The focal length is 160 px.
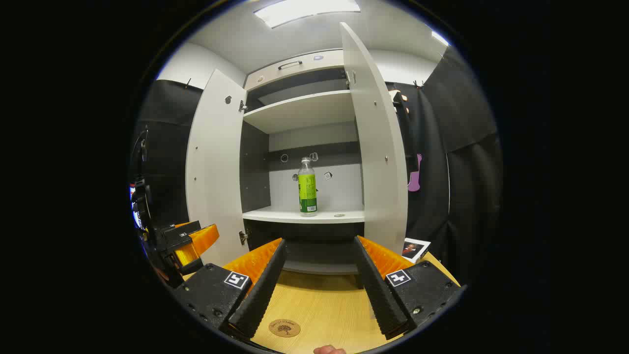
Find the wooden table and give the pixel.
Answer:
(319, 305)

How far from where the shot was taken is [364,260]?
0.342ft

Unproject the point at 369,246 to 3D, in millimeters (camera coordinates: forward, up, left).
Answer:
(122, -67, -48)

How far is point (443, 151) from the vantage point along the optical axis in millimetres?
834

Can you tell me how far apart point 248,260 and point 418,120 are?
125.2 cm

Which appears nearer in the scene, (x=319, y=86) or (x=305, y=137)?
(x=319, y=86)

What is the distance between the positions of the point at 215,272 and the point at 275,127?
756mm

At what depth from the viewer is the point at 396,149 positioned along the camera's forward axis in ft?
0.521

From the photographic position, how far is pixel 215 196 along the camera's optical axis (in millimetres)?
443

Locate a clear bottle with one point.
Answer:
(307,189)

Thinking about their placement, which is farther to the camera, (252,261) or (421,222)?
(421,222)

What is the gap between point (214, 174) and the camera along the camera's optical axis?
44.5 cm

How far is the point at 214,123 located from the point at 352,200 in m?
0.664

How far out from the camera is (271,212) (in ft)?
2.094

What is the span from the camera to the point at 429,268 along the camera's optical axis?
0.203 ft

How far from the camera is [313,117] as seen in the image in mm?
616

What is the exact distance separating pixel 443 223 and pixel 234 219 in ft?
4.362

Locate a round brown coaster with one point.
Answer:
(284, 328)

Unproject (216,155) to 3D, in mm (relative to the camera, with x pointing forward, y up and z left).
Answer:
(450, 98, 343)

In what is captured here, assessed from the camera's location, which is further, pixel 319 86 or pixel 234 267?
pixel 319 86

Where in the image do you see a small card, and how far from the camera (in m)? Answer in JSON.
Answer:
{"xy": [415, 249], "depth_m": 0.456}
